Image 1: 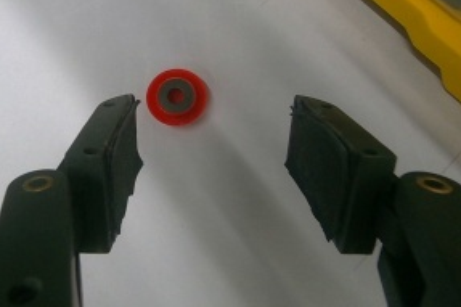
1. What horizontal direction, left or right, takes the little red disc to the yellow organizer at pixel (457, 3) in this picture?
Right.
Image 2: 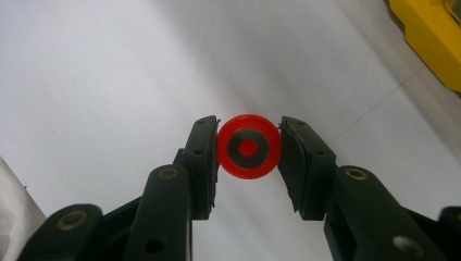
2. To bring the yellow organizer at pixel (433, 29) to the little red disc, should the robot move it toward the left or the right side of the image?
Left.
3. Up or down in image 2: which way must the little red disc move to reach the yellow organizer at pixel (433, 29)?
Up.
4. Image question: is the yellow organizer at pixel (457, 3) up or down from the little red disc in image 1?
Up.
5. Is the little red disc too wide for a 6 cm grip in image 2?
No.
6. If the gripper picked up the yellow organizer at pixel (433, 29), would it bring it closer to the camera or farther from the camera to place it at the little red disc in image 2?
Closer.
